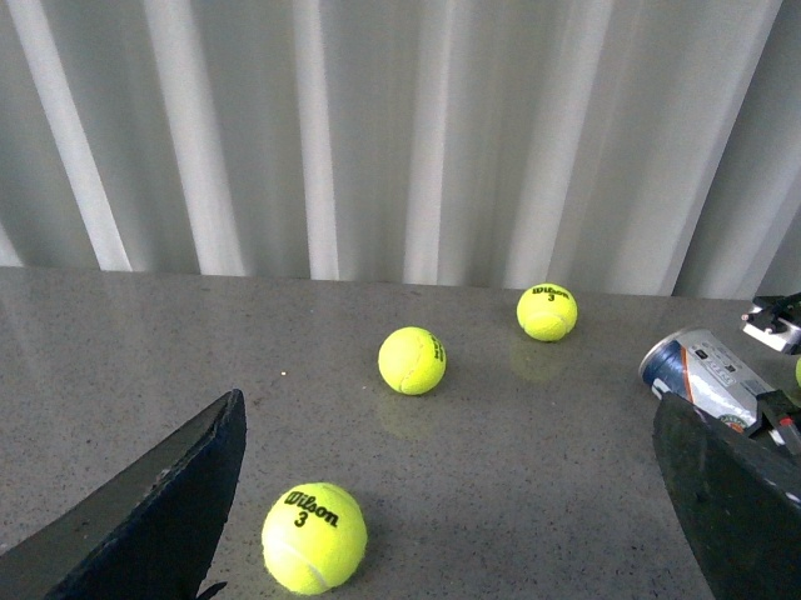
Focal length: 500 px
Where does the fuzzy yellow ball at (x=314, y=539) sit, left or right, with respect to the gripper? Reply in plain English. The side of the gripper that the fuzzy yellow ball at (x=314, y=539) is on is the left.
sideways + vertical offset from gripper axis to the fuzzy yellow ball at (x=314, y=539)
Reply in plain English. The sideways and vertical offset from the gripper's axis to the fuzzy yellow ball at (x=314, y=539) is 6.0 centimeters to the left and 20.3 centimeters down.
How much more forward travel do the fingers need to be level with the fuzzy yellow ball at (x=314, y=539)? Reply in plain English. Projected onto the approach axis, the distance from the fingertips to the fuzzy yellow ball at (x=314, y=539) comes to 11.3 centimeters.
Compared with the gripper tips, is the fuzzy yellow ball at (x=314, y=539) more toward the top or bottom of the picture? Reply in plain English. The fuzzy yellow ball at (x=314, y=539) is nearer the bottom of the picture than the gripper tips.
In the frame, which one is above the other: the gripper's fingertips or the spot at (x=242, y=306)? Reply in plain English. In the frame, the spot at (x=242, y=306) is above the gripper's fingertips.
